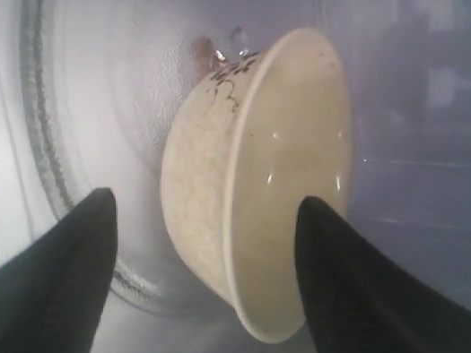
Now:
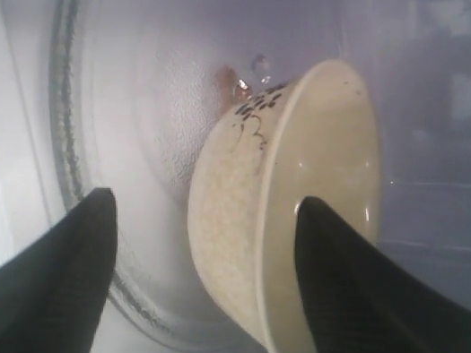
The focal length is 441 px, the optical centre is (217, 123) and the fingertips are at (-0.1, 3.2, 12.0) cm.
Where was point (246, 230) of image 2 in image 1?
[216, 190]
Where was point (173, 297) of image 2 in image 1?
[143, 258]
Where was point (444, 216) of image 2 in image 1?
[416, 193]
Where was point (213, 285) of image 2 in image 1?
[183, 244]
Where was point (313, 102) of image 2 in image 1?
[287, 71]
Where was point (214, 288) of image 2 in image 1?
[184, 247]
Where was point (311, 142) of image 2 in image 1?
[287, 112]
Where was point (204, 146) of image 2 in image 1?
[179, 111]
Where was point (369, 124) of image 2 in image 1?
[342, 98]
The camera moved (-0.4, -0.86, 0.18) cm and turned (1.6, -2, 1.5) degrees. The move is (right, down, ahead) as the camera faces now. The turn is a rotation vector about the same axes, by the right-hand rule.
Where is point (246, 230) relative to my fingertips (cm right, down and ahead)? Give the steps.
In image 1: (216, 190)
Lens distortion: small
Without the rotation = (216, 190) rotated by (-1.6, 2, -1.5) degrees = (233, 203)
Shift in y = 203 - 230 = -27 px
Pixels from centre = 203 - 123 = 80 px
Depth = (focal length * move down - pixels from centre * move ahead) / shift = (441 * (-0.86) - 80 * 0.18) / (-27) = (-379.26 - 14.4) / (-27) = -393.66 / (-27) = 14.6 cm
Right of the camera = (x - centre x) * depth / focal length = (246 - 217) * 14.6 / 441 = 1.0 cm
Down from the camera = (y - centre y) * depth / focal length = (230 - 123) * 14.6 / 441 = 3.5 cm
From the fingertips = (right, down, depth) - fingertips = (1.0, 3.5, 14.6) - (-0.1, 3.2, 12.0) = (1.1, 0.3, 2.6) cm
Would the fingertips close on that exact spot? no
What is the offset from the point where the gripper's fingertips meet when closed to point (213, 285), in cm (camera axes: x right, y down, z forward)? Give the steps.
In image 1: (183, 244)
Lens distortion: small
Without the rotation = (183, 244) rotated by (-1.6, 2, -1.5) degrees = (202, 258)
Shift in y = 258 - 285 = -27 px
Pixels from centre = 258 - 123 = 135 px
Depth = (focal length * move down - pixels from centre * move ahead) / shift = (441 * (-0.86) - 135 * 0.18) / (-27) = (-379.26 - 24.3) / (-27) = -403.56 / (-27) = 14.9 cm
Right of the camera = (x - centre x) * depth / focal length = (213 - 217) * 14.9 / 441 = -0.1 cm
Down from the camera = (y - centre y) * depth / focal length = (285 - 123) * 14.9 / 441 = 5.5 cm
From the fingertips = (right, down, depth) - fingertips = (-0.1, 5.5, 14.9) - (-0.1, 3.2, 12.0) = (0.0, 2.3, 2.9) cm
Would the fingertips close on that exact spot? no
